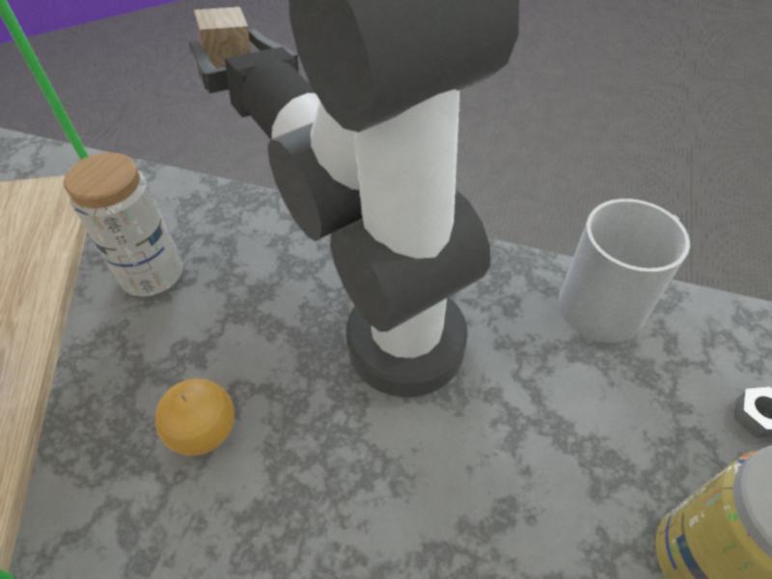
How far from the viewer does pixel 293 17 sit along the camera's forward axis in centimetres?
33.0

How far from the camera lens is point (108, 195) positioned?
509 mm

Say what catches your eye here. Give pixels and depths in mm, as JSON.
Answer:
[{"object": "nut", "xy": [750, 413], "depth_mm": 509}, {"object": "jar", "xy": [124, 222], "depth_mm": 533}]

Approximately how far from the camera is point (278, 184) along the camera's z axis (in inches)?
19.78

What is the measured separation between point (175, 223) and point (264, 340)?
0.699 feet

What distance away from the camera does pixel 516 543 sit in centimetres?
46.3

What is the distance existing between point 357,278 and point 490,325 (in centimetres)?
20.0

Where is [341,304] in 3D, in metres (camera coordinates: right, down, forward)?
(-0.048, 0.016, 0.613)

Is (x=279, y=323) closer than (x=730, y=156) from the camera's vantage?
Yes

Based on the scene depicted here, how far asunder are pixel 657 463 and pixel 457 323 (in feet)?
0.704

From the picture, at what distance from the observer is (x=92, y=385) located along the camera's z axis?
21.88 inches

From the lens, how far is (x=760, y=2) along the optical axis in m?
2.900

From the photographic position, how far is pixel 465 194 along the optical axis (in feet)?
6.742

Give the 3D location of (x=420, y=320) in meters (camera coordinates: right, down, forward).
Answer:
(0.029, 0.027, 0.486)

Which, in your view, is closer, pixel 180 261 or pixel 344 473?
pixel 344 473

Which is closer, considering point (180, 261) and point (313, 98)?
point (313, 98)

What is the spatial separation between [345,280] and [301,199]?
3.01 inches

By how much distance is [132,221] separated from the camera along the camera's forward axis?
1.765 feet
